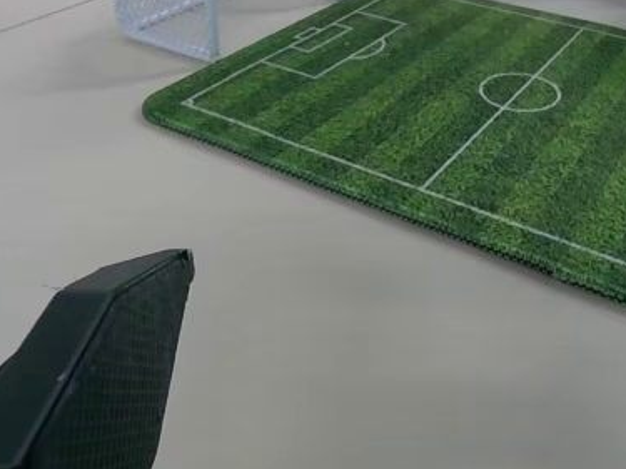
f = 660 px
Estimate the distance from the camera to the spot at column 319, row 100. Measure in mm. A rough figure will do.
Answer: About 251 mm
What is the distance between the camera and the spot at column 22, row 99? Measure in mm. A rough figure will do.
Answer: About 259 mm
Which has the larger depth value, the spot at column 307, row 105 or the spot at column 598, row 224?
Answer: The spot at column 307, row 105
Tell me the distance from the viewpoint to the spot at column 361, row 156. Measure in mm. A rough figure will do.
Answer: About 220 mm
Is the spot at column 102, row 110 further back in the scene than the spot at column 434, row 197? (Y/N)
Answer: Y
